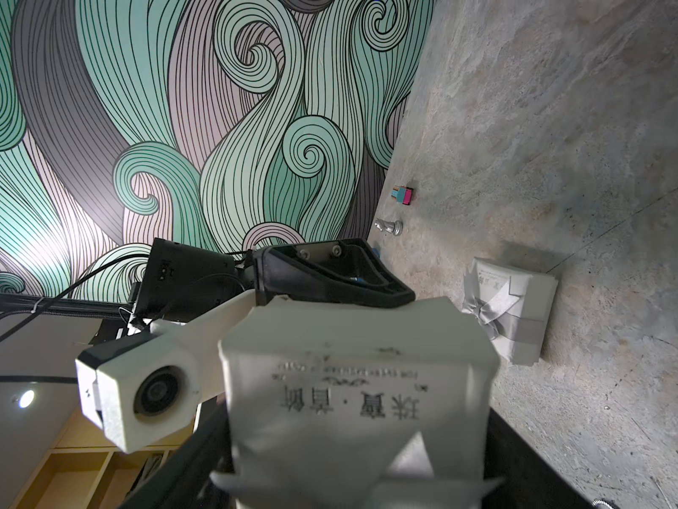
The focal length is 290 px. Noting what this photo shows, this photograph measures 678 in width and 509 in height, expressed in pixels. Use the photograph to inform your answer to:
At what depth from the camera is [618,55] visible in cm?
21.9

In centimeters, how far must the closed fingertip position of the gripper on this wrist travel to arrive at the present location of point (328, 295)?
4.9

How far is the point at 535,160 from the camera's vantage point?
28.1 cm

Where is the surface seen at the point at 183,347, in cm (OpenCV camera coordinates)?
(-7.2, 4.0, 13.5)

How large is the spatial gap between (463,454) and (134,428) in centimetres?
12.4

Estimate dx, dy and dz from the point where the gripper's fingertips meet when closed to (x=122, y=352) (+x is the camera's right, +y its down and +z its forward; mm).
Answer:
(-96, -11, 30)

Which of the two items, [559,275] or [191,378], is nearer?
[191,378]

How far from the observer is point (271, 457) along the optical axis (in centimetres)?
7.5

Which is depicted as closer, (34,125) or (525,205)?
(525,205)

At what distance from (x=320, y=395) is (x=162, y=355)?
92 millimetres

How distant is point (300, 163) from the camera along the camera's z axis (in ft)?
2.319

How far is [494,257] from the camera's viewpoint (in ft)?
1.034

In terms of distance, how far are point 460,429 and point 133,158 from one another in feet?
2.588

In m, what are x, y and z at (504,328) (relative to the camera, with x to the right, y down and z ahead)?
(0.143, 0.059, 0.243)

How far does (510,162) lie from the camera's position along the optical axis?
31.2 centimetres

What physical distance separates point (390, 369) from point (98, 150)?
80.5cm

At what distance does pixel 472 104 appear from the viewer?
0.391m

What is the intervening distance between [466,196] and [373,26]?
44.7cm

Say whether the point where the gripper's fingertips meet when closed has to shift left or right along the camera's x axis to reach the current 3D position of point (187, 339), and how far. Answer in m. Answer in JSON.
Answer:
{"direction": "left", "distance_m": 0.075}

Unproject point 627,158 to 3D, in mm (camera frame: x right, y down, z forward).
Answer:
(213, -66, 204)

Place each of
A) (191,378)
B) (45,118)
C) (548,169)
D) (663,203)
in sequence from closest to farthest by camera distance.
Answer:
(191,378), (663,203), (548,169), (45,118)

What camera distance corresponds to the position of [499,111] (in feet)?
1.111

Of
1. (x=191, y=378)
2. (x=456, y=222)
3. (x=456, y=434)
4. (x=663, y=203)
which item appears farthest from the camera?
(x=456, y=222)

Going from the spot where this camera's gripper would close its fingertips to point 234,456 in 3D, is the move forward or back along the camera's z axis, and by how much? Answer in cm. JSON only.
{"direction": "back", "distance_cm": 1.9}

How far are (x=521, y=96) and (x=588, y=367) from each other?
26.3cm

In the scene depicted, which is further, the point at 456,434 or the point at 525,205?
the point at 525,205

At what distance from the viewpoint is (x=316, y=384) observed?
0.227 ft
